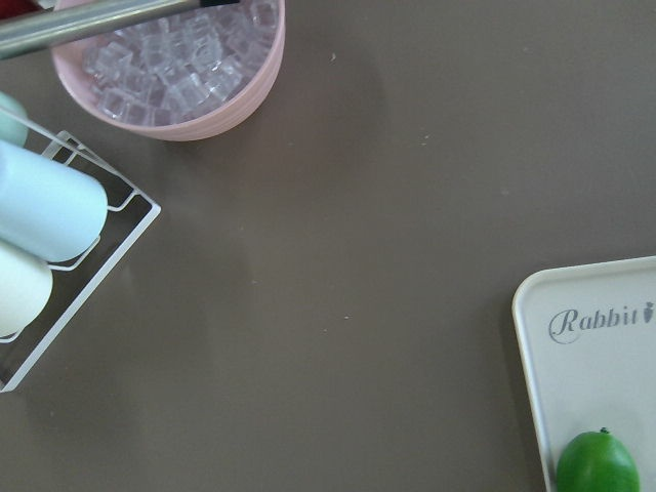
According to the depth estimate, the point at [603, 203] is 415 millimetres from the camera.
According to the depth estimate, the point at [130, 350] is 439 millimetres from the camera.
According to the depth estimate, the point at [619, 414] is 385 millimetres from the camera.
